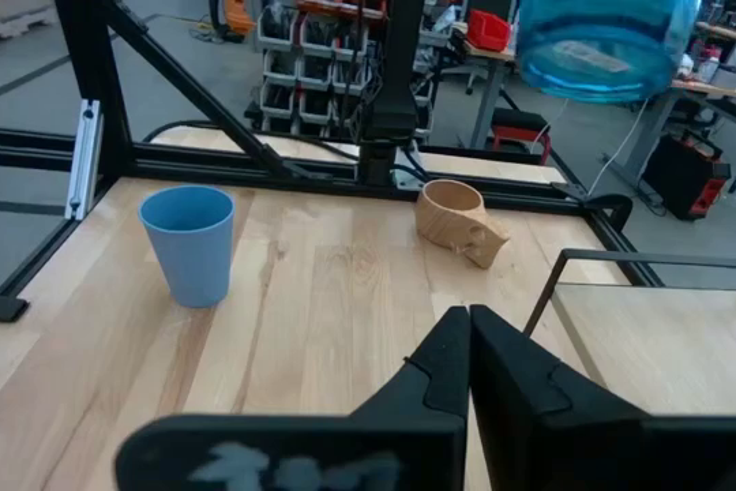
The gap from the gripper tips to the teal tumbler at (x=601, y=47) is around 129 mm.
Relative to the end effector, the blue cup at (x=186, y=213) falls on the left.
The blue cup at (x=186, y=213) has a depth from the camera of 444 mm.
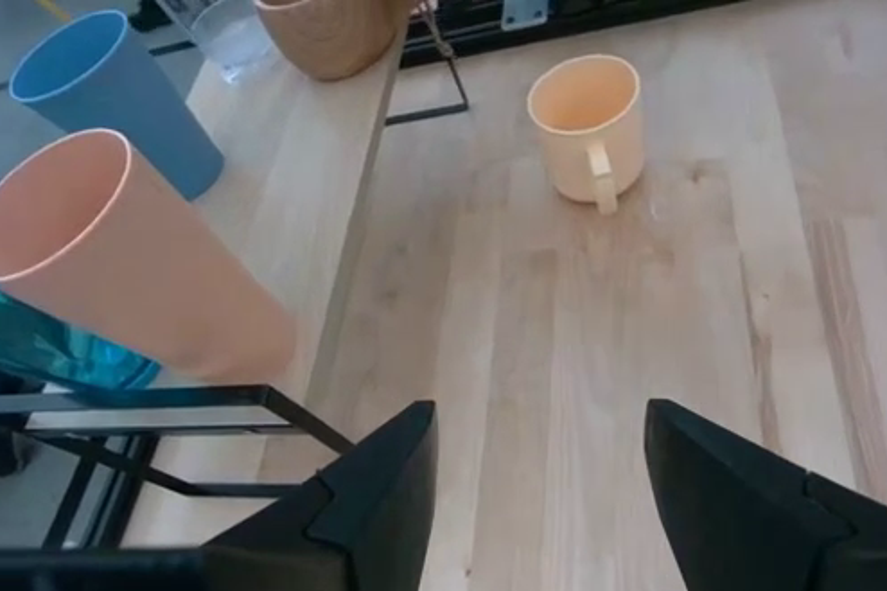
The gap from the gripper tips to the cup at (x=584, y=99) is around 433 mm.
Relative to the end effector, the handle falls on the right.
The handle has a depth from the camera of 425 mm.
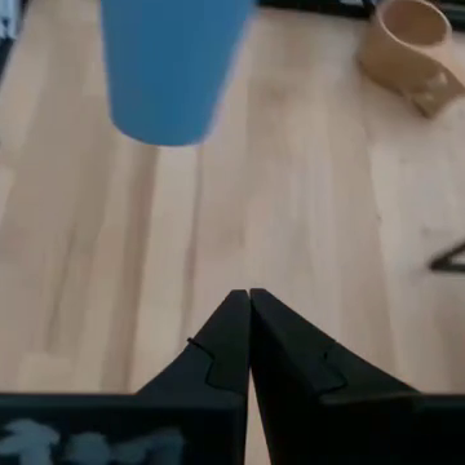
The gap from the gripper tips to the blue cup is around 128 mm.
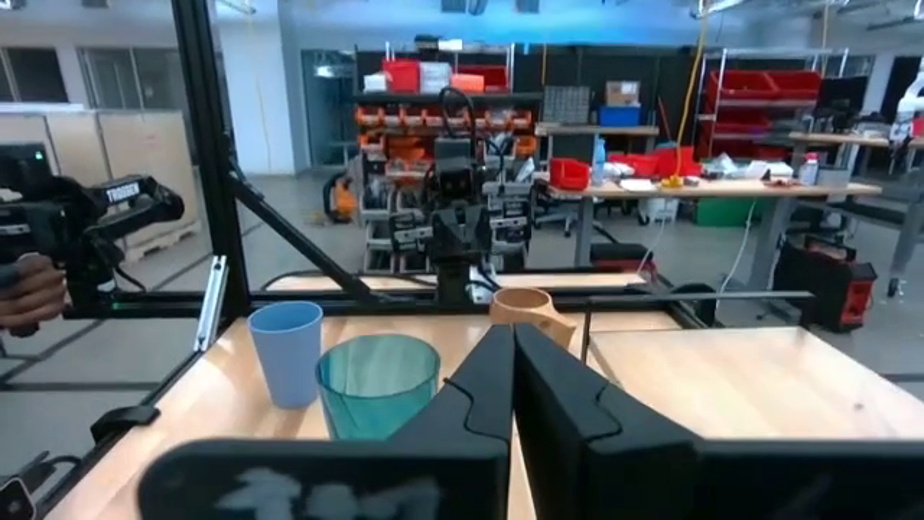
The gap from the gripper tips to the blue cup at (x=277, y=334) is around 441 mm.
